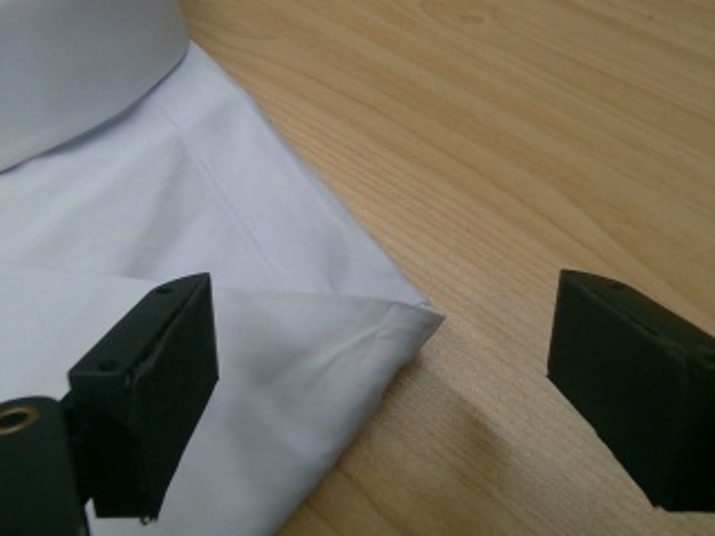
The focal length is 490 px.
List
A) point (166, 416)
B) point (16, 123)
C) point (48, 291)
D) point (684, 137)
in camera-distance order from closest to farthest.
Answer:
point (166, 416) → point (48, 291) → point (16, 123) → point (684, 137)

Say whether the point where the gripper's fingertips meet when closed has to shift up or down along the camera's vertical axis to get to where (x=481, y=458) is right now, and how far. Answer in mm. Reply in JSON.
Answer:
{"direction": "down", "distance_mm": 40}

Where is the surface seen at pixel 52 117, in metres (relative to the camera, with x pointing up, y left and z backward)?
(0.050, 0.101, -0.156)

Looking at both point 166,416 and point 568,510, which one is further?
point 568,510

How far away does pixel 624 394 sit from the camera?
3.08 inches

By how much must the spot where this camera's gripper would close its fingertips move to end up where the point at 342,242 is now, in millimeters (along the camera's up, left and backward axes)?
(14, 9, -30)

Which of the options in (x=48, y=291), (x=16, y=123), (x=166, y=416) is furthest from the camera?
(x=16, y=123)

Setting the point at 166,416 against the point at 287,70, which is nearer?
the point at 166,416

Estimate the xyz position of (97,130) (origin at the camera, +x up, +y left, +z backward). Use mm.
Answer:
(48, 91, -166)

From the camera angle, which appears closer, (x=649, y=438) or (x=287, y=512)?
(x=649, y=438)

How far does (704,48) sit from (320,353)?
206 mm

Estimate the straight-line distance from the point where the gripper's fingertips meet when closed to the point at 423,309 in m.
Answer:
0.019

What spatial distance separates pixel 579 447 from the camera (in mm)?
122

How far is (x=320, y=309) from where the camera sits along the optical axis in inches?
5.12

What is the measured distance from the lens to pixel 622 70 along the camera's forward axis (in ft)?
0.644

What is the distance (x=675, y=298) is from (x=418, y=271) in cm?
7.5

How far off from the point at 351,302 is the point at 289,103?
9.0 cm

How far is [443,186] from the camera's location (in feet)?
0.533

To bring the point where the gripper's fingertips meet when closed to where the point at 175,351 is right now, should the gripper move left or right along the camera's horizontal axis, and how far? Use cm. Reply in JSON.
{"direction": "left", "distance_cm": 3.3}

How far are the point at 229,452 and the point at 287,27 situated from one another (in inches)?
6.73

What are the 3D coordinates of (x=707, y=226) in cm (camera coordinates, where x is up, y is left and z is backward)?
(1.3, -11.1, -15.8)

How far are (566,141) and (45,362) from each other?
0.582 feet

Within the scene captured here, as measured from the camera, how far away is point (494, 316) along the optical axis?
139mm

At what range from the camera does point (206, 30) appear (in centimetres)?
20.1

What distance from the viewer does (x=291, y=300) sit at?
13.2 centimetres

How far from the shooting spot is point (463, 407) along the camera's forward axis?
126mm
